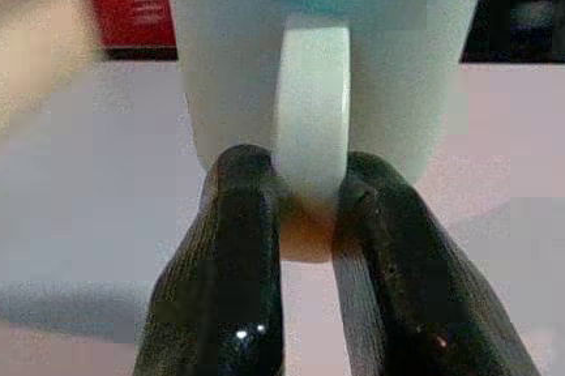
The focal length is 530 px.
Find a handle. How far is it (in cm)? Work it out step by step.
Location: (313, 78)
Edge pixels: (307, 208), (317, 17)
Apparent span = sqrt((317 - 307)**2 + (208 - 17)**2) = 191 px
Actual span ~ 3.3 cm
Distance = focal length * actual span / apparent span = 530 * 3.3 / 191 = 9.2 cm
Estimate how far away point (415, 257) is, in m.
0.064
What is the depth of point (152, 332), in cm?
6.1
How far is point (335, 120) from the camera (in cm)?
8.2
